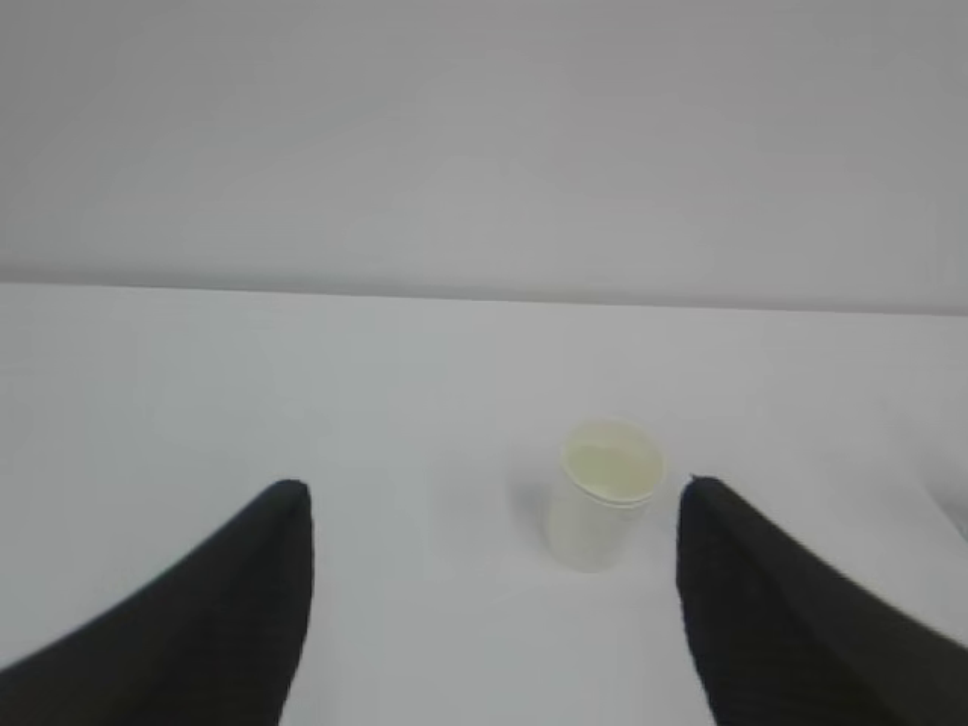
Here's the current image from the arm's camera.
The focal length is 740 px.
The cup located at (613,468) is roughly 5.4 centimeters across.
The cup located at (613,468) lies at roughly 47.8 centimeters from the camera.
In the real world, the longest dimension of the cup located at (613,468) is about 10.0 centimeters.
